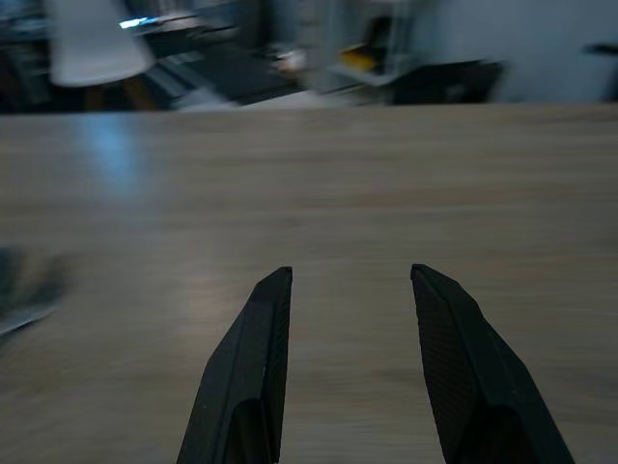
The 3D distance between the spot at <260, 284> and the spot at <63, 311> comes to 0.236 m.
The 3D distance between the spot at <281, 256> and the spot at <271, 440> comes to 0.231 m.
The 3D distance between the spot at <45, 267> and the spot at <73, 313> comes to 0.063 m.
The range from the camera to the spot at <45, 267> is 0.298 m.
